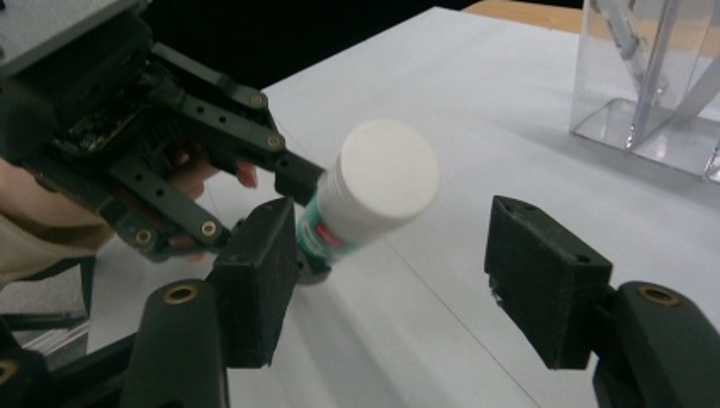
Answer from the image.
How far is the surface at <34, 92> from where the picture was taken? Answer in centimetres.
10.2
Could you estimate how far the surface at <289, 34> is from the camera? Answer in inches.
35.2
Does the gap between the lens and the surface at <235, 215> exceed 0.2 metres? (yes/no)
Yes.
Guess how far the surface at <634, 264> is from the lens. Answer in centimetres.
18.3
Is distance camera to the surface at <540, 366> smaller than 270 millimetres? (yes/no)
Yes.
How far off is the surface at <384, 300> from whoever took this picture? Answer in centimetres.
20.7
